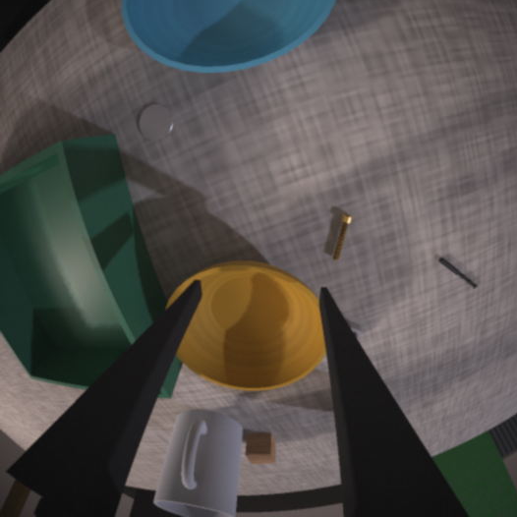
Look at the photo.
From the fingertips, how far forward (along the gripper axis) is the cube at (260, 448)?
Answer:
The remaining forward travel before the fingers are even with the cube at (260, 448) is 0.7 in.
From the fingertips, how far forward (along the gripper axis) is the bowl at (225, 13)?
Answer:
The remaining forward travel before the fingers are even with the bowl at (225, 13) is 1.5 in.
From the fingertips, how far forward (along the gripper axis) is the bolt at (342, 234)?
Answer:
The remaining forward travel before the fingers are even with the bolt at (342, 234) is 1.5 in.
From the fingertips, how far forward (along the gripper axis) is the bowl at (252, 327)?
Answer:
The remaining forward travel before the fingers are even with the bowl at (252, 327) is 1.5 in.
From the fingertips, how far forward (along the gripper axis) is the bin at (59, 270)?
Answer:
The remaining forward travel before the fingers are even with the bin at (59, 270) is 1.3 in.
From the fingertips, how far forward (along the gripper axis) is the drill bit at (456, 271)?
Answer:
The remaining forward travel before the fingers are even with the drill bit at (456, 271) is 1.7 in.
